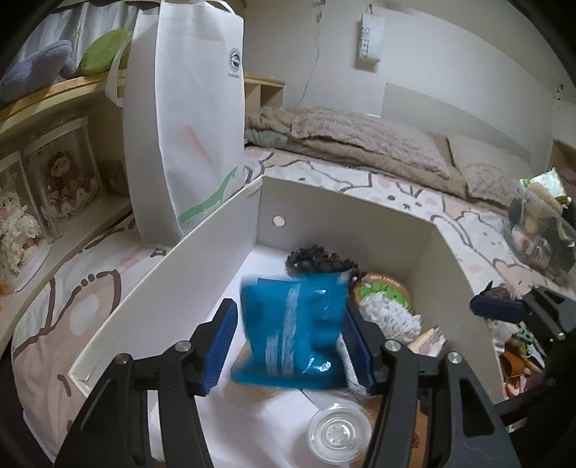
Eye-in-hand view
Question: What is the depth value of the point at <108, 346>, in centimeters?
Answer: 8.8 cm.

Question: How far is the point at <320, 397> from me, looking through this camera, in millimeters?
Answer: 172 mm.

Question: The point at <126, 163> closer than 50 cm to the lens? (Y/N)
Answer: Y.

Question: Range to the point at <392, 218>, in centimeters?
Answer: 27.6 cm.

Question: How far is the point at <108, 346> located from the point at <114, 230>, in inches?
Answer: 12.4 in.

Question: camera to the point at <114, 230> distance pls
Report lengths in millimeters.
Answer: 312 mm.

